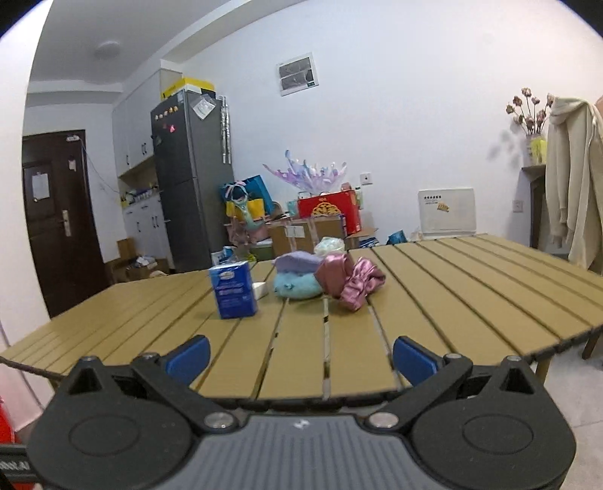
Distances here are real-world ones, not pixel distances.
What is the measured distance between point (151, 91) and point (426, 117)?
2891mm

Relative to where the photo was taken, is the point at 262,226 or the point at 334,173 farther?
the point at 262,226

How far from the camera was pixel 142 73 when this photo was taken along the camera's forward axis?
2.357 meters

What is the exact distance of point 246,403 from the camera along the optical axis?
214mm

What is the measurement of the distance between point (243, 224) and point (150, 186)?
1.663m

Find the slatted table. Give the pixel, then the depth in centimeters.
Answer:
(471, 294), 33.3 centimeters

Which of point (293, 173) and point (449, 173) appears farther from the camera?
point (293, 173)

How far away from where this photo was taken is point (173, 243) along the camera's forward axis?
245.3 cm

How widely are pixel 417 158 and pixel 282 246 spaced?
121.6cm

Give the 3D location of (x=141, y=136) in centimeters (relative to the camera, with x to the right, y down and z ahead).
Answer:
(-190.0, -160.4, 261.6)

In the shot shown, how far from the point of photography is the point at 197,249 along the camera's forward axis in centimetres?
233.0

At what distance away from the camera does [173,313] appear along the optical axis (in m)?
0.457

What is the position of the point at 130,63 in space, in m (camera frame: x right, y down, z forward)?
(-2.113, -2.563, 2.206)

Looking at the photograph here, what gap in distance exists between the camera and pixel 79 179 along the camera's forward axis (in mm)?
2517

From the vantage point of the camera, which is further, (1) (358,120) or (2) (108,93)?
(2) (108,93)

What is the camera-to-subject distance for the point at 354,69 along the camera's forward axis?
5.965ft

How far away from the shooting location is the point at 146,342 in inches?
13.81

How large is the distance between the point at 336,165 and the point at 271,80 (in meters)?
1.049
